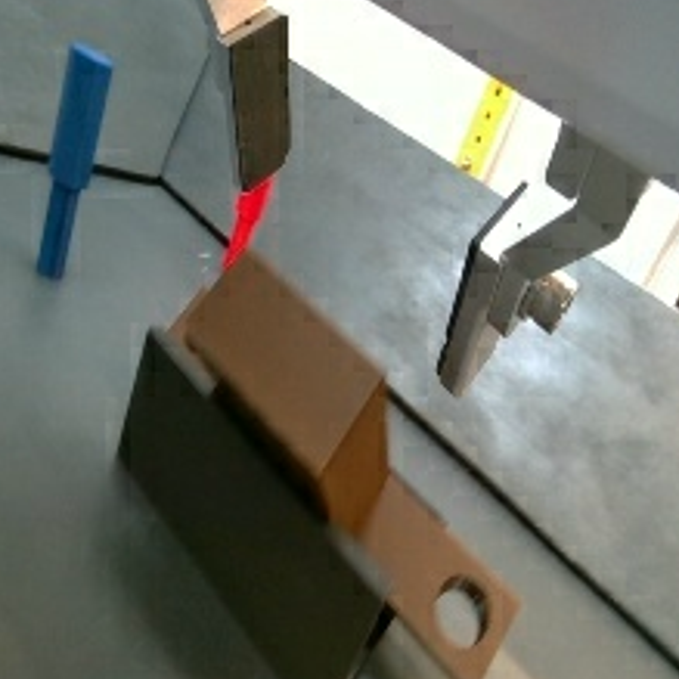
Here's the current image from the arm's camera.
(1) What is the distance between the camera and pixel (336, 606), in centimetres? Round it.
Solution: 15 cm or so.
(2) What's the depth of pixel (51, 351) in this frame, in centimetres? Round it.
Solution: Estimated at 23 cm.
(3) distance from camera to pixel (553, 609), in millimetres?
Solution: Maybe 289 mm.
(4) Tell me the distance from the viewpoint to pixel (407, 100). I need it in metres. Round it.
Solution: It's about 0.61 m away.
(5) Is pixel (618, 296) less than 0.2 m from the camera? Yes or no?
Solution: No.
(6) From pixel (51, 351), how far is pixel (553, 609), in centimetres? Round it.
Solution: Close to 30 cm.
